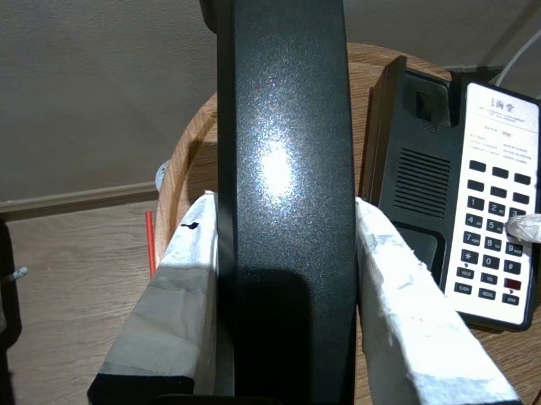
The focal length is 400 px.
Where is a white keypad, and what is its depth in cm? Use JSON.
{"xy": [486, 284], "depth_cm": 32.3}
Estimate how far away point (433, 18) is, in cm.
47.7
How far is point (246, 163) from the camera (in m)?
0.093
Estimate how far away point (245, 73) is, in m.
0.096
